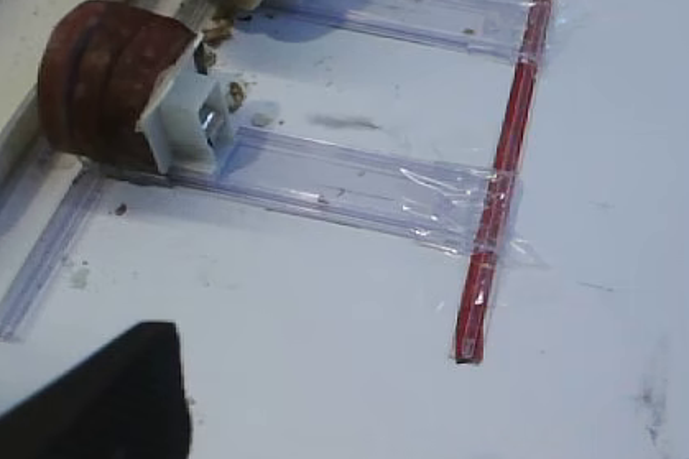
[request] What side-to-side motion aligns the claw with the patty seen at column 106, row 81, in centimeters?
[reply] Close to 12.9 centimeters left.
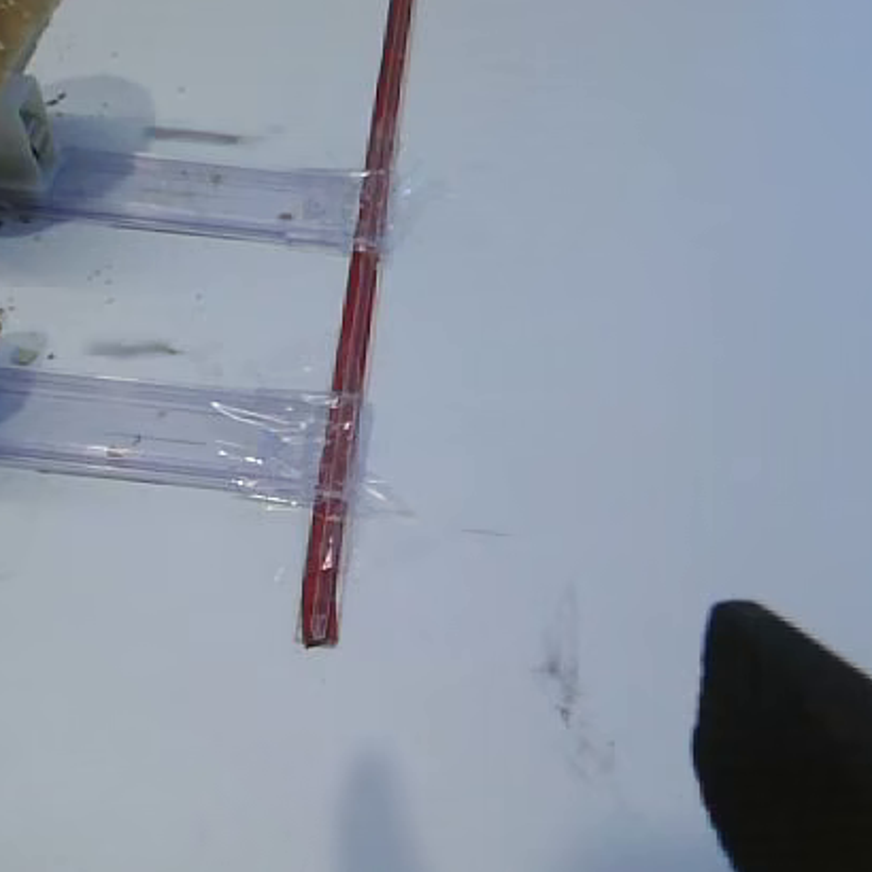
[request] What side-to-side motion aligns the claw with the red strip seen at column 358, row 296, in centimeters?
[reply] Close to 1.2 centimeters right.
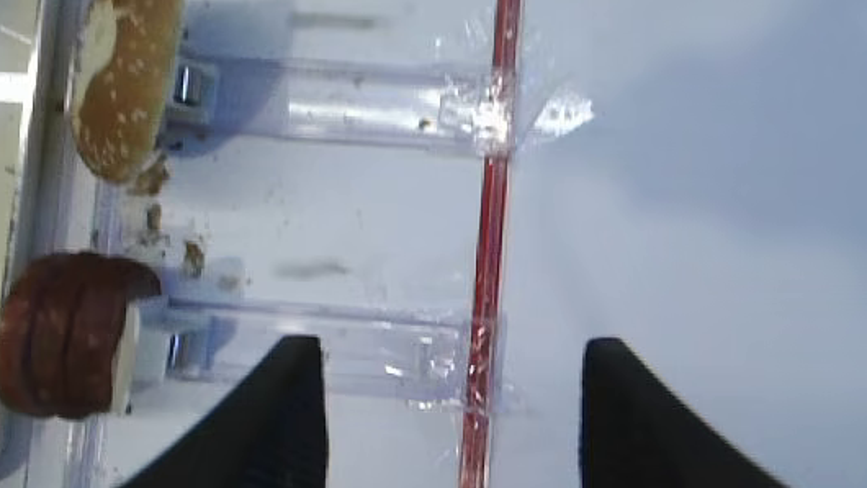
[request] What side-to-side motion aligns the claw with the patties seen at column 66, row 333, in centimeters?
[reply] Close to 13.7 centimeters left.
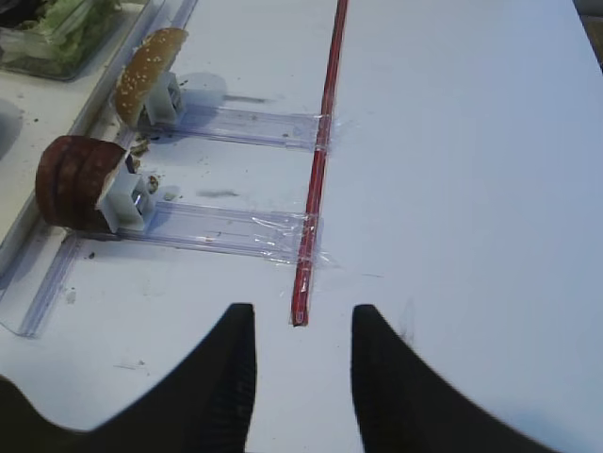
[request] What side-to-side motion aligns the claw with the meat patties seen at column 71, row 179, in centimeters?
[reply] Close to 14.5 centimeters left.
